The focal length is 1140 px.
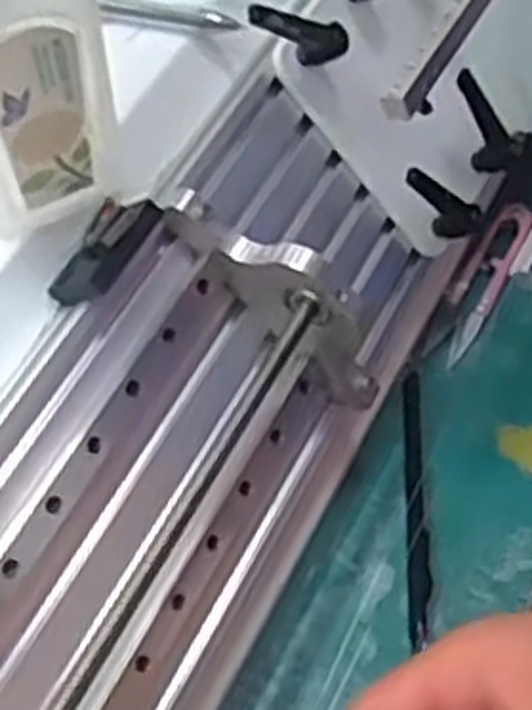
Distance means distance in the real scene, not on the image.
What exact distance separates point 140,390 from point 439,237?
6.89 inches

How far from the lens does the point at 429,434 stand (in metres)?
0.52

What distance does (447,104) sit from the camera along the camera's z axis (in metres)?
0.50

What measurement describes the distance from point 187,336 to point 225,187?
0.09 metres

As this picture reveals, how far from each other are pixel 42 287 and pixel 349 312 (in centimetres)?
11.1

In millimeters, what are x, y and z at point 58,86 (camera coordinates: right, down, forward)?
(-65, -85, 375)

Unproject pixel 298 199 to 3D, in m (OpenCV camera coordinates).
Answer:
(0.015, -0.068, 0.500)

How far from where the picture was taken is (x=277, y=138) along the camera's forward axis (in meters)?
0.49

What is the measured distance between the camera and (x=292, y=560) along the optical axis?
19.33 inches

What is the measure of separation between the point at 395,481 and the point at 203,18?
0.21 meters

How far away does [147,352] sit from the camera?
41.6 centimetres

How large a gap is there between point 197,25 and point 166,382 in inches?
6.08

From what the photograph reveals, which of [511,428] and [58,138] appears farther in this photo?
[511,428]

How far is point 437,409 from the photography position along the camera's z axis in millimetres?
526

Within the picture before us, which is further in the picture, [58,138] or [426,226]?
[426,226]

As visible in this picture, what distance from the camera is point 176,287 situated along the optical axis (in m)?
0.43

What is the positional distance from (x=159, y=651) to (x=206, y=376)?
0.11 m

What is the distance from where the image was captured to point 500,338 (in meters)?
0.54

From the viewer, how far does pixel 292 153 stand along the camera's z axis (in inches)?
19.27

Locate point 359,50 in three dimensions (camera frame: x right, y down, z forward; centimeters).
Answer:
(4.1, -13.2, 49.9)
